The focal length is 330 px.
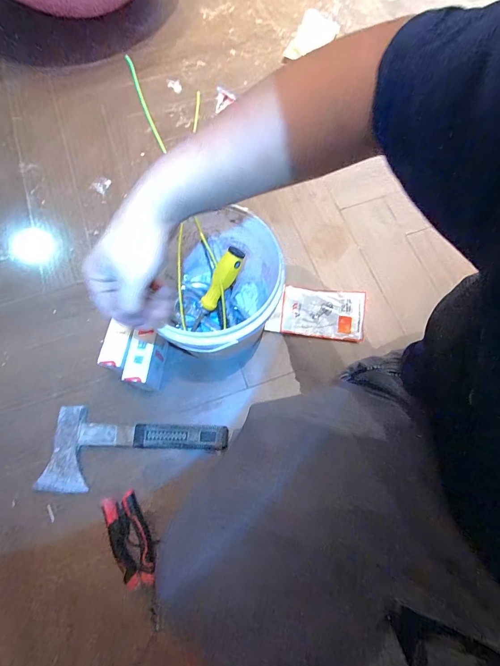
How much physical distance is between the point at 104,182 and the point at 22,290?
29.4 cm

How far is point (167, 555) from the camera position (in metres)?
0.516

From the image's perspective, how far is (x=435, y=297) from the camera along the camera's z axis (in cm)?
63.3

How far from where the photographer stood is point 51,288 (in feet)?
2.142

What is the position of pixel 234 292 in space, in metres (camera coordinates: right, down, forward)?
(-0.028, -0.073, 0.586)

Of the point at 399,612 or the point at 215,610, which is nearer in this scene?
the point at 399,612

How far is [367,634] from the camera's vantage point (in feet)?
1.427

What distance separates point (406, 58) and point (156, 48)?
2.844ft

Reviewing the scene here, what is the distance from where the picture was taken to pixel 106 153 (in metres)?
0.760

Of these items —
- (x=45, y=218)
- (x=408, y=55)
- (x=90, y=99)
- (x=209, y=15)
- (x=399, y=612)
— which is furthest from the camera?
(x=209, y=15)

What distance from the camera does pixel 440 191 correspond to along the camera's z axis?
0.299 meters

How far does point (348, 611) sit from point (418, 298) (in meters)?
0.527

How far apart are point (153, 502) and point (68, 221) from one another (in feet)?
1.944

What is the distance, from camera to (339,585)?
481mm

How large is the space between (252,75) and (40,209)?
2.063ft

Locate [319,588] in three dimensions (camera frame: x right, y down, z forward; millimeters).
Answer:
(101, 371, 477)

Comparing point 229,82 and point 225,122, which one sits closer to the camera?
point 225,122

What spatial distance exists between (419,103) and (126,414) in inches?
22.06

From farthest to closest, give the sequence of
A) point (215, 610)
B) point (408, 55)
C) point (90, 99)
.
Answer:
1. point (90, 99)
2. point (215, 610)
3. point (408, 55)

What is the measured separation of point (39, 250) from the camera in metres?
0.683

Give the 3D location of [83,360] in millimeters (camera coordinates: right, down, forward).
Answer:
(-310, 50, 611)

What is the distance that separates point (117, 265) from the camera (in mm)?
301

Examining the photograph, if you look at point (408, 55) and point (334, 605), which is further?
point (334, 605)
